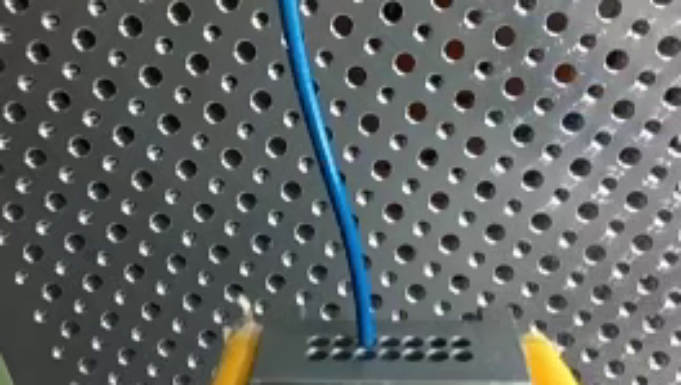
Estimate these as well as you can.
Distance of the point at (290, 161) from the lens in inches? Looks like 12.9 inches.
What's the camera's distance to the point at (174, 228) in inches? The camera is 13.5 inches from the point at (174, 228).
What's the distance to the bench near (666, 107) from the camera position in inches? About 12.1 inches.
